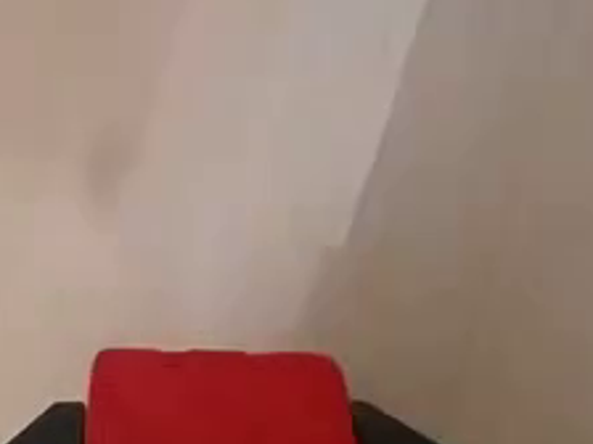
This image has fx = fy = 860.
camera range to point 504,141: 174 millimetres
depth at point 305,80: 177 millimetres
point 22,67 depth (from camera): 180 millimetres
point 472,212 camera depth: 173 millimetres
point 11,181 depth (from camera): 178 millimetres
